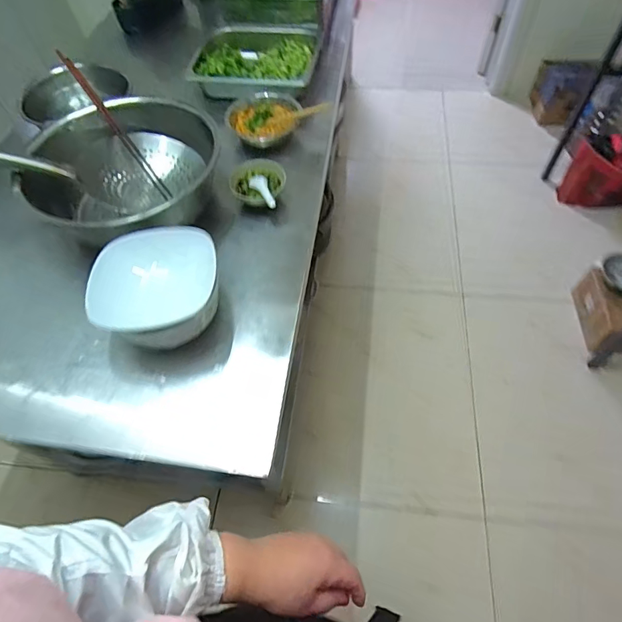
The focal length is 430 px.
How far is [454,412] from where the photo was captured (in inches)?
51.50

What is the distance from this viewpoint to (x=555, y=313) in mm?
1602

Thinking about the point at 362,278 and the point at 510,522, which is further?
the point at 362,278

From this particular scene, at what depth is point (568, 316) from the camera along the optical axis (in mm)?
1580

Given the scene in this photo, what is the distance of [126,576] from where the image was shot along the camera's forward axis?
31.5 cm

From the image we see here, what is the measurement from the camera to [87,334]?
71.0cm

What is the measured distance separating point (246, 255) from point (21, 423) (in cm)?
45.3

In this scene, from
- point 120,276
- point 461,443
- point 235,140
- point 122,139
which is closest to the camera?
point 120,276

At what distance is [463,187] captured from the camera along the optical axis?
73.94 inches

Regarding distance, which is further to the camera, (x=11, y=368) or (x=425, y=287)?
(x=425, y=287)

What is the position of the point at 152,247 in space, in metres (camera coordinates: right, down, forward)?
(-0.252, -0.101, 0.679)

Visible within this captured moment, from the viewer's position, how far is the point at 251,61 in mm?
1187

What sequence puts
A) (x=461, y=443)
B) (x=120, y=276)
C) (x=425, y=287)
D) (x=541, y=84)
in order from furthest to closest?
1. (x=541, y=84)
2. (x=425, y=287)
3. (x=461, y=443)
4. (x=120, y=276)

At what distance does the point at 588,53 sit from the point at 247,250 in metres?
2.07

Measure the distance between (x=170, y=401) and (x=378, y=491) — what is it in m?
0.81

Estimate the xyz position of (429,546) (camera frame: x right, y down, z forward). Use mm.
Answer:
(313, 625, 1129)

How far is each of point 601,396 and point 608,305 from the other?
312 millimetres

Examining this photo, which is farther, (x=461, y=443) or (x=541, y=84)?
(x=541, y=84)

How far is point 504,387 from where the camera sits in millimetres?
1473

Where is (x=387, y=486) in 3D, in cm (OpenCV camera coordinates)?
(22.3, 51.1, 124.0)

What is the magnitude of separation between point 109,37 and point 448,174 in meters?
1.43

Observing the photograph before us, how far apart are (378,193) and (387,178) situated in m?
0.09

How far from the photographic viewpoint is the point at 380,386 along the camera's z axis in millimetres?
1432
